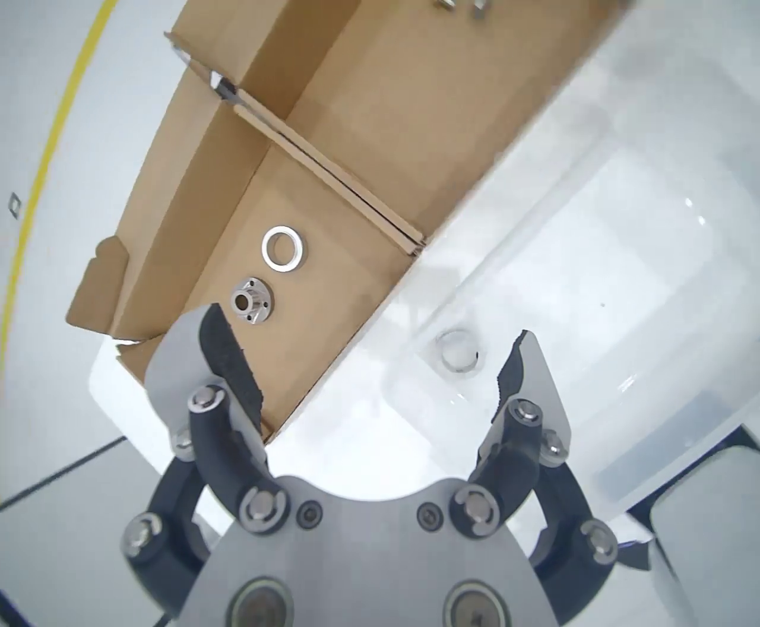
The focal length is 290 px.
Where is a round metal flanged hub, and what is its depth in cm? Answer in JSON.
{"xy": [252, 303], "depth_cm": 32.1}
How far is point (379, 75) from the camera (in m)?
0.265
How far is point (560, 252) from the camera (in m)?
0.254
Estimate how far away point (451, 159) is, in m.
0.261
